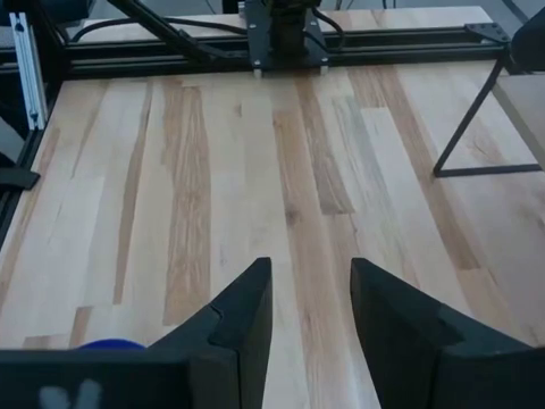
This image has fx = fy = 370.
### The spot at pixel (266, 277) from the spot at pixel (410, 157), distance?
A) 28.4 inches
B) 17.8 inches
B

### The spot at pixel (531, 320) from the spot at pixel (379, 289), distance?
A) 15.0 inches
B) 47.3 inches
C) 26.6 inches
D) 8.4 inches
A

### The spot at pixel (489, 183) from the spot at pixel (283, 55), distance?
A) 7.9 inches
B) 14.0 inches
B

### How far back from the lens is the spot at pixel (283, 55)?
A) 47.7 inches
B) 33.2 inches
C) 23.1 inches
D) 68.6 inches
C

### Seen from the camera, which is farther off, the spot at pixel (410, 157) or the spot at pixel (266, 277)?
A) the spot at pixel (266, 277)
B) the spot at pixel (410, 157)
B

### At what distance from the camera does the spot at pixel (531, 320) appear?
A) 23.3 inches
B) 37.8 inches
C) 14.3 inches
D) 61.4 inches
C

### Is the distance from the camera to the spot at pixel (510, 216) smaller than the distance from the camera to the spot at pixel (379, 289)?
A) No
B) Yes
A

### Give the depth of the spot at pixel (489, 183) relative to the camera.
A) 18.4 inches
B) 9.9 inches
A

